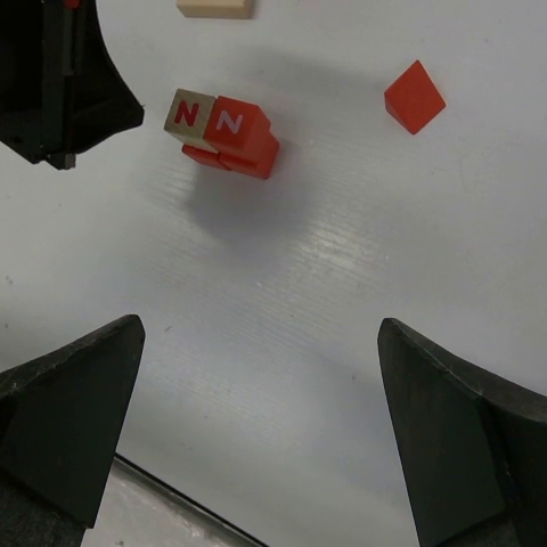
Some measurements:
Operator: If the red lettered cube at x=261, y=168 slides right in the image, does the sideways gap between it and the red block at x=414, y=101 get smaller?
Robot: yes
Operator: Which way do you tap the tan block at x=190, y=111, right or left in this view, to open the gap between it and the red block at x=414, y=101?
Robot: left
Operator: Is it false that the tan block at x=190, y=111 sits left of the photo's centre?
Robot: no
